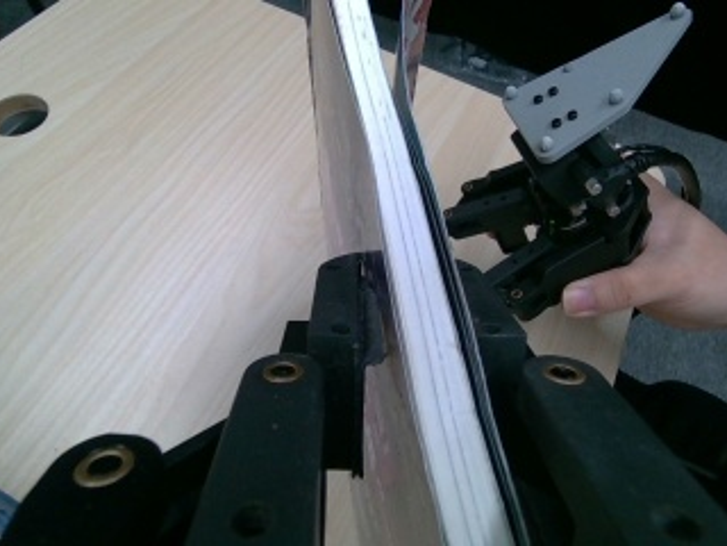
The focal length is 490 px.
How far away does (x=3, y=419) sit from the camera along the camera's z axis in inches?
11.67

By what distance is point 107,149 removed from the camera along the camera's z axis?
0.40 metres

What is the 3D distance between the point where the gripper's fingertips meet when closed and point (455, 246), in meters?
0.28

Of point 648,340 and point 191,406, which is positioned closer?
point 191,406

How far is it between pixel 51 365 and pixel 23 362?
0.69 inches

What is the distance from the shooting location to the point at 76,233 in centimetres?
36.4

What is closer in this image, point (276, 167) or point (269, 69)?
point (276, 167)

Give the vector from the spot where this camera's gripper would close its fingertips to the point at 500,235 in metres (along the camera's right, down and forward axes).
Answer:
(0.079, -0.031, 0.199)

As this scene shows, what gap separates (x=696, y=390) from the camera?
41.0 cm

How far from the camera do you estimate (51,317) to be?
0.33 m

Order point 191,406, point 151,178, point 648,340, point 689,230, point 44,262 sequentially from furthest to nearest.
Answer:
point 648,340, point 151,178, point 44,262, point 191,406, point 689,230

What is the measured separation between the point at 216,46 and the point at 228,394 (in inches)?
13.51

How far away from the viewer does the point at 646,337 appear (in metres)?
1.15

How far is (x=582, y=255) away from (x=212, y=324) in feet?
0.77

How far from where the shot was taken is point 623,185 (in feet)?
0.72

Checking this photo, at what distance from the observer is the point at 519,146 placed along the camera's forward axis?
0.25 meters

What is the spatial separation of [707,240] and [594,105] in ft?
0.37

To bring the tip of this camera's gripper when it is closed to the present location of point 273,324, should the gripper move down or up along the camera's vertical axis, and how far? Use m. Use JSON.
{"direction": "down", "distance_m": 0.028}

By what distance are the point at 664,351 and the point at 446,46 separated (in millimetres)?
934

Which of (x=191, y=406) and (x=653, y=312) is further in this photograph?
(x=191, y=406)

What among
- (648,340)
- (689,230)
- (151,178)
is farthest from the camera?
(648,340)

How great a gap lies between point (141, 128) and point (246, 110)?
0.09 m

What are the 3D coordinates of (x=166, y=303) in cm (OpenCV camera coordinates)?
(-13.8, 2.2, 34.2)

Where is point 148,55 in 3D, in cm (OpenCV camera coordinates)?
(-20.4, -20.6, 46.2)

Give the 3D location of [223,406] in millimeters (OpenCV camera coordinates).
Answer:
(-89, 85, 312)

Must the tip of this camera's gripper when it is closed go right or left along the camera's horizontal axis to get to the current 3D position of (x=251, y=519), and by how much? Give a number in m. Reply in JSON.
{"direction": "left", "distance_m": 0.018}

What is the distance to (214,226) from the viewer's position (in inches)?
14.83
